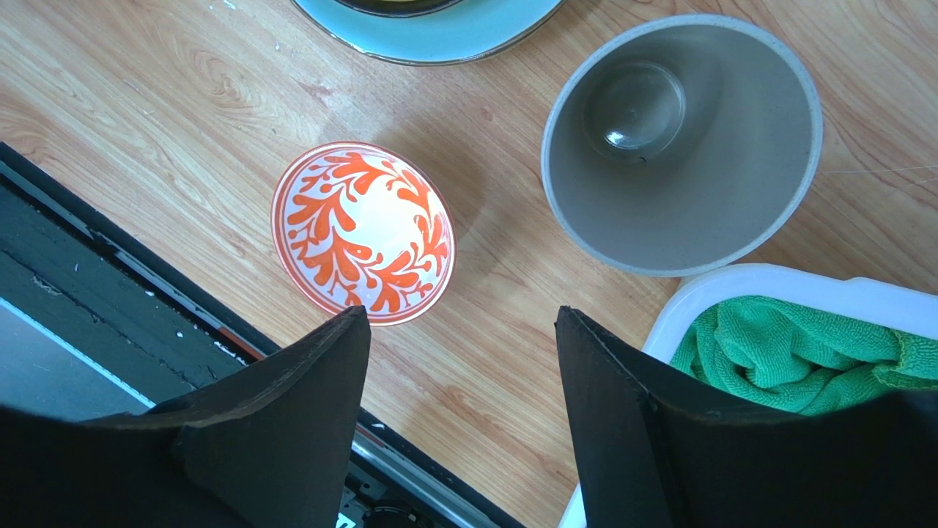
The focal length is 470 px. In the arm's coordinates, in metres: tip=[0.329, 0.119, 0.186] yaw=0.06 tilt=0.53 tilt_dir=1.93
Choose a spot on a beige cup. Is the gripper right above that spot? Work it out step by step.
Beige cup: pixel (685, 130)
Where the gripper would land: (509, 191)
Error right in the picture ≈ 0.099 m
Error up in the picture ≈ 0.041 m
Picture right, in the arm's axes = (cos(yaw), sin(yaw)) = (cos(0.06), sin(0.06)) = (0.998, 0.060)
Picture up, in the arm's axes = (-sin(yaw), cos(yaw)) = (-0.060, 0.998)
Move = error right × picture right + error up × picture up = 0.099 × (0.998, 0.060) + 0.041 × (-0.060, 0.998) = (0.096, 0.047) m
New position = tip + move = (0.329, 0.119) + (0.096, 0.047) = (0.425, 0.166) m
Length of the move = √(0.096² + 0.047²) = 0.107 m
Lined up (within 0.02 m)? 0.107 ≥ 0.02, so no
